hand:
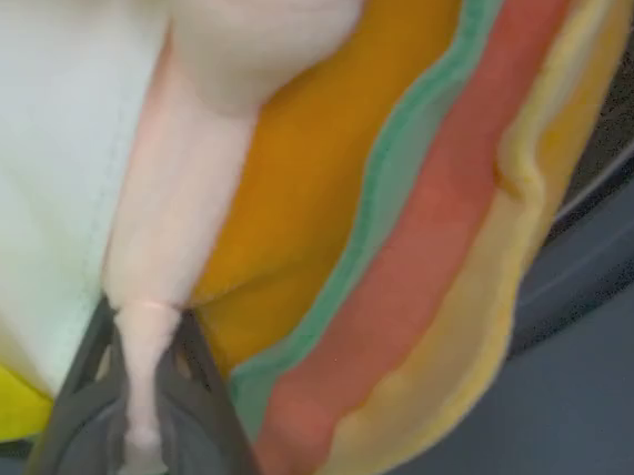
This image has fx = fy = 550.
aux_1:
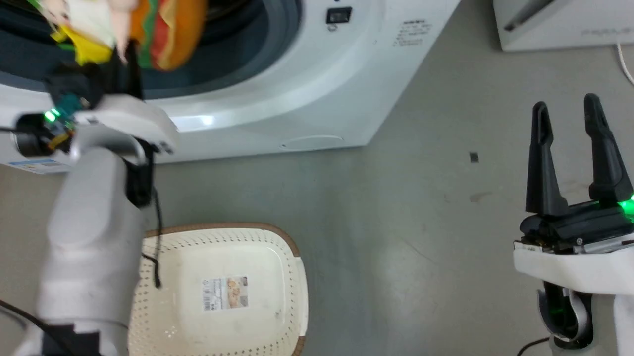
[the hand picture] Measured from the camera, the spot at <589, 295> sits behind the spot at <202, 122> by 92 millimetres.
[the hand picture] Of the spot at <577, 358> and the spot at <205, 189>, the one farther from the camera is the spot at <577, 358>.
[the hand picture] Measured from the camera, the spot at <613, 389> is 159 millimetres away.
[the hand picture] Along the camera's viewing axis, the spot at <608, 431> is 154 millimetres out.
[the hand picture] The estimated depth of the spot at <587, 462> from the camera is 152 millimetres.
